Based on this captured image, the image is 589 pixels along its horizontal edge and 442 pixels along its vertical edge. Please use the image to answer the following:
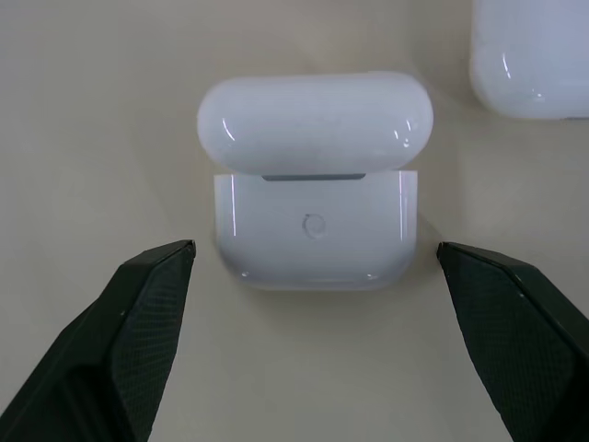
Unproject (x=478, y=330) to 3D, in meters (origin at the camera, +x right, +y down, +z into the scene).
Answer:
(0.040, 0.023, 0.078)

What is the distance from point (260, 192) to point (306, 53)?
4.1 centimetres

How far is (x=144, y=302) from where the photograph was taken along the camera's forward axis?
0.066 metres

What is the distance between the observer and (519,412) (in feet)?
0.216

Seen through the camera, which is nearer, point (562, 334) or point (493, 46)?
point (562, 334)

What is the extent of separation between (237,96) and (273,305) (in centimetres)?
5.6

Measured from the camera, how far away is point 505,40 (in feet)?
0.265

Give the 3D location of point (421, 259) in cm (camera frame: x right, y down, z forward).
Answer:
(3.4, 1.0, 9.9)

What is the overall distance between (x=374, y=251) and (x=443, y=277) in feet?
0.079

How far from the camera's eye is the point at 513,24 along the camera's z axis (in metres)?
0.079

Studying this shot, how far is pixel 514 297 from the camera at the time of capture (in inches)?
2.65

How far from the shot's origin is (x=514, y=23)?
0.258 feet

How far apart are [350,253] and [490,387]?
4.1cm

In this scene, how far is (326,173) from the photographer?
0.079 m

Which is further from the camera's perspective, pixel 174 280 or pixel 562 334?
pixel 174 280

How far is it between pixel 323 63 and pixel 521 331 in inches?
3.09

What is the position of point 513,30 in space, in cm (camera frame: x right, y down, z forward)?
(4.8, -4.2, 7.9)

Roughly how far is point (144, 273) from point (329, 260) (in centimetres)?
4.3

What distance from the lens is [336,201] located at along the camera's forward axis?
8.9 centimetres

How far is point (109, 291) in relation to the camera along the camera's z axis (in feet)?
0.216
